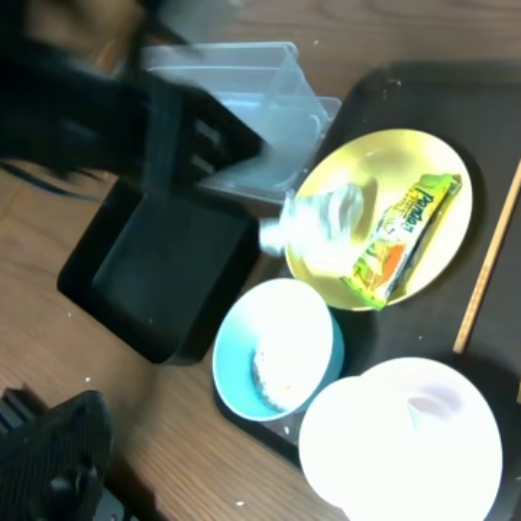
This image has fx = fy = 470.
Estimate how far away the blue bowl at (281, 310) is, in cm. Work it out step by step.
Real span ≈ 11.7 cm
Opposite edges: (223, 401), (324, 304)
Apparent span = √((324 - 223)² + (401 - 304)²) = 140 px
Distance = focal length × real span / apparent span = 470 × 11.7 / 140 = 39.3 cm
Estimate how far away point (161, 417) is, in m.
0.476
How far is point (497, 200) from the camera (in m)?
0.393
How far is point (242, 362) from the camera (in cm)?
42.6
